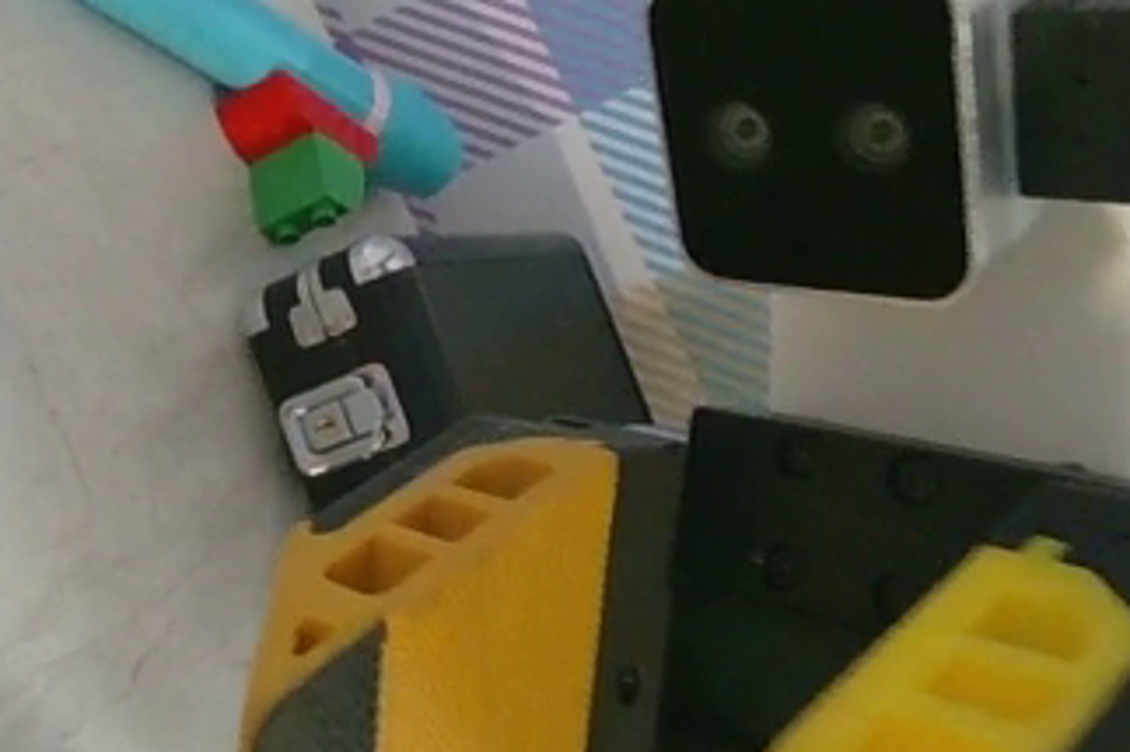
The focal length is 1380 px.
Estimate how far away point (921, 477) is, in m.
0.167
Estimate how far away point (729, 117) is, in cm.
17.3
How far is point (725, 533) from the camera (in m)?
0.182
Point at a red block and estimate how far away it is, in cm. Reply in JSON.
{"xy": [264, 117], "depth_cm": 50.9}
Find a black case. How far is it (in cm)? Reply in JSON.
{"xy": [404, 337], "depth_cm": 43.5}
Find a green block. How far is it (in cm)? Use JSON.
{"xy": [309, 180], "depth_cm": 50.3}
